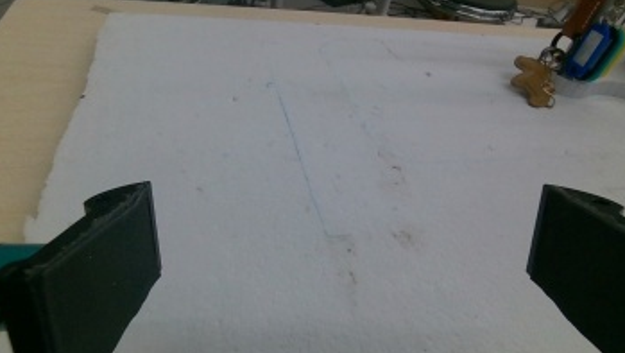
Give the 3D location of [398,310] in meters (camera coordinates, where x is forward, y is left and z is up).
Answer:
(0.178, -0.039, -0.061)

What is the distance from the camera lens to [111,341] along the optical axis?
0.223 ft

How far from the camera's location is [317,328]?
0.165 meters

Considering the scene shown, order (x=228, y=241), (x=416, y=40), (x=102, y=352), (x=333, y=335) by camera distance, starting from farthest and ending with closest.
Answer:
(x=416, y=40) > (x=228, y=241) > (x=333, y=335) > (x=102, y=352)

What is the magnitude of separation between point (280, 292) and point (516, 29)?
1.729 feet

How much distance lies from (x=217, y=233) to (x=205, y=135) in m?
0.077

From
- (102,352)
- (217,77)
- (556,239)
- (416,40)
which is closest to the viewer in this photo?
(102,352)

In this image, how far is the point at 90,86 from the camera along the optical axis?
259mm

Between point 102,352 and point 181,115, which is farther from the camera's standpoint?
point 181,115

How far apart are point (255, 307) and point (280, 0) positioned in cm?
178.0

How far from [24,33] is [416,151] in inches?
13.49

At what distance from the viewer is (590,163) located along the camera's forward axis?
0.293m

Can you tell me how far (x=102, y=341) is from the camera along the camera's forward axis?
0.213 ft

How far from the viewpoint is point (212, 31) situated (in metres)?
0.343

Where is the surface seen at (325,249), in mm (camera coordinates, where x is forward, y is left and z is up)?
(195, -6, -37)

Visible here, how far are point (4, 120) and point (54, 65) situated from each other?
0.242 feet

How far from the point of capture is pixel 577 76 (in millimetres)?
355

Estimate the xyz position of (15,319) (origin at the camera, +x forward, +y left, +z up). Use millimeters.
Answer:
(51, 40, -19)

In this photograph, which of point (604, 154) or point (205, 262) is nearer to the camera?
point (205, 262)

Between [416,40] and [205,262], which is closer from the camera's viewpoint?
[205,262]

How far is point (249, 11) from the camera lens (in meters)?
0.427

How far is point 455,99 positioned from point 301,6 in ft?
6.346

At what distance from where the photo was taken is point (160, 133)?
0.236 metres
